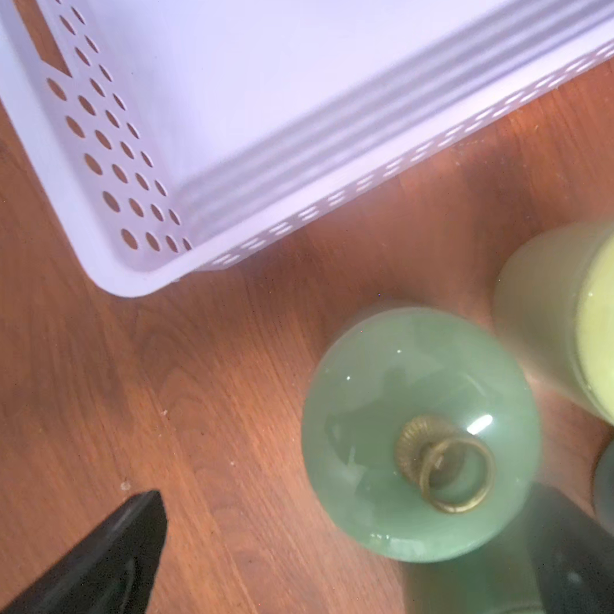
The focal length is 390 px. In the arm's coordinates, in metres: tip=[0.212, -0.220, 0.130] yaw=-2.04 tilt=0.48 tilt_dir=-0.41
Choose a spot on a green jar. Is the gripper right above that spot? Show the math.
Green jar: pixel (420, 415)
Going straight down, the gripper lands at: (350, 454)
Gap right in the picture ~ 0.021 m
Gap up in the picture ~ 0.013 m
Picture right, in the arm's axes = (cos(yaw), sin(yaw)) = (cos(-2.04), sin(-2.04)) = (-0.452, -0.892)
Picture up, in the arm's axes = (-sin(yaw), cos(yaw)) = (0.892, -0.452)
Move = gap right * picture right + gap up * picture up = 0.021 * (-0.452, -0.892) + 0.013 * (0.892, -0.452) = (0.002, -0.025) m
Goal = tip + move = (0.212, -0.220) + (0.002, -0.025) = (0.214, -0.245) m
Distance to move = sqrt(0.002**2 + (-0.025)**2) = 0.025 m
Lined up (within 0.02 m)? 0.025 >= 0.02, so no
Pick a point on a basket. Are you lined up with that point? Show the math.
Basket: pixel (280, 58)
Going straight down, the gripper lands at: (350, 454)
Gap right in the picture ~ -0.040 m
Gap up in the picture ~ 0.166 m
Picture right, in the arm's axes = (cos(yaw), sin(yaw)) = (cos(-2.04), sin(-2.04)) = (-0.452, -0.892)
Picture up, in the arm's axes = (-sin(yaw), cos(yaw)) = (0.892, -0.452)
Move = gap right * picture right + gap up * picture up = -0.040 * (-0.452, -0.892) + 0.166 * (0.892, -0.452) = (0.166, -0.039) m
Goal = tip + move = (0.212, -0.220) + (0.166, -0.039) = (0.378, -0.259) m
Distance to move = sqrt(0.166**2 + (-0.039)**2) = 0.171 m
Lined up (within 0.02 m)? 0.171 >= 0.02, so no
